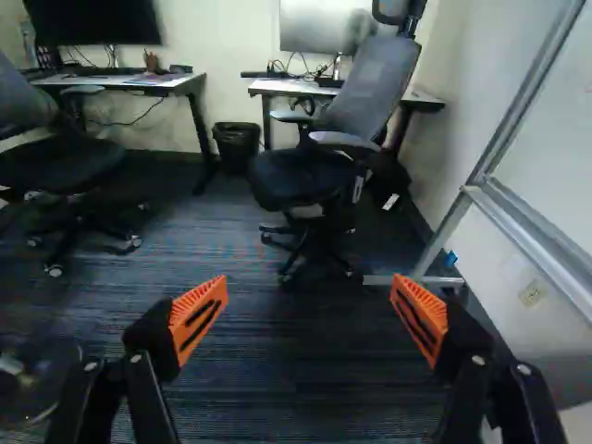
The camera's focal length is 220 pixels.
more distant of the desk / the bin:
The bin
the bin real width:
0.33 m
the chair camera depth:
0.99 m
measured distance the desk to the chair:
0.78 m
